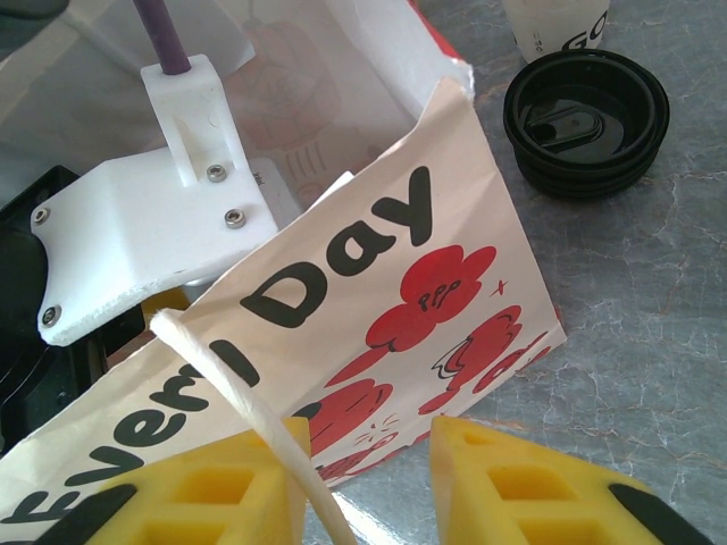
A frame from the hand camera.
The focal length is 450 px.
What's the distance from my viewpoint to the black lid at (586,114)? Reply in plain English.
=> The depth of the black lid at (586,114) is 0.28 meters.
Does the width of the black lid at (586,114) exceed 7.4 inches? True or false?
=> false
